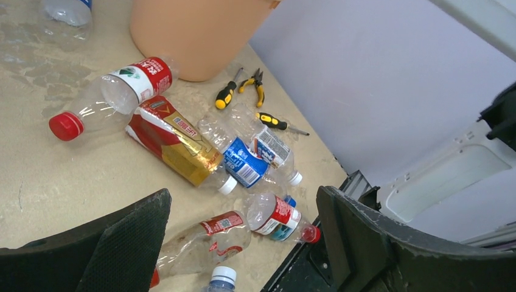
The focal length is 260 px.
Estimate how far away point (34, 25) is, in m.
0.39
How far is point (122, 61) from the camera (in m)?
0.46
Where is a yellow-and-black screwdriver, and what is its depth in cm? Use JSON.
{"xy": [224, 97], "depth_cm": 54.5}
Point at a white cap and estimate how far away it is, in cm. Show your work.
Pixel: (224, 274)
Endpoints: (213, 272), (235, 277)
Size in the image = √((235 − 213)² + (277 − 272)²) = 23 px
Real size ≈ 3.0 cm
Distance = focal length × real size ÷ size in the image = 260 × 3.0 ÷ 23 = 33.9 cm
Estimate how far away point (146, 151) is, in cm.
40.1
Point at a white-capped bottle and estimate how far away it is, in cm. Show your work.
Pixel: (255, 133)
Endpoints: (230, 108), (301, 179)
Size in the image = √((301 − 230)² + (179 − 108)²) = 100 px
Real size ≈ 19.7 cm
Distance = focal length × real size ÷ size in the image = 260 × 19.7 ÷ 100 = 51.2 cm
